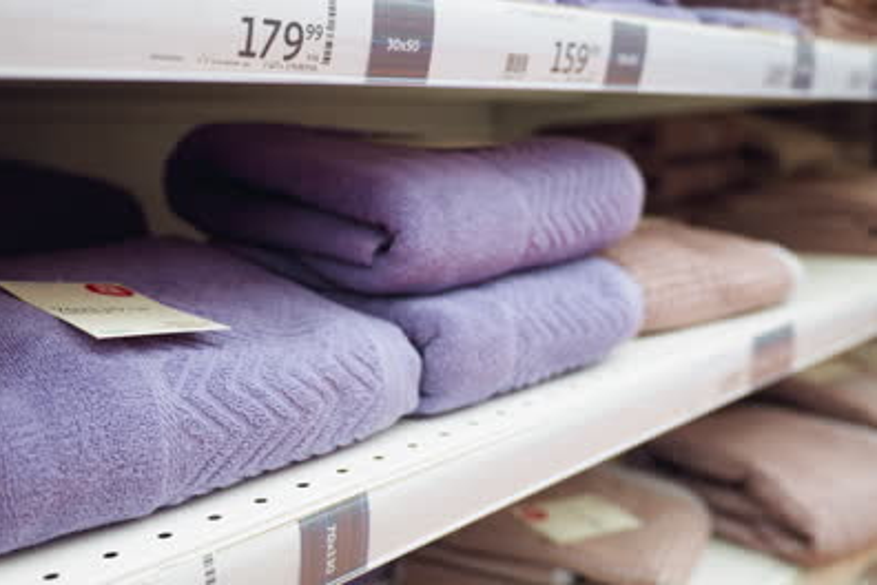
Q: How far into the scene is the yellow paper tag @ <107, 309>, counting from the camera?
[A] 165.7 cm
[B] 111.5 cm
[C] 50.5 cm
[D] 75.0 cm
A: D
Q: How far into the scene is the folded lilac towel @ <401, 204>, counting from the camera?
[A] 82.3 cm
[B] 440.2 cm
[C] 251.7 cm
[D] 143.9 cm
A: A
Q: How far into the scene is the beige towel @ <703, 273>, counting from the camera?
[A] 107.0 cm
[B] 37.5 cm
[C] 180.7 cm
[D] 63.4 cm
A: A
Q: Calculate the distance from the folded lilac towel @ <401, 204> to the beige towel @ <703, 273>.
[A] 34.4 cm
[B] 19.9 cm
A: A
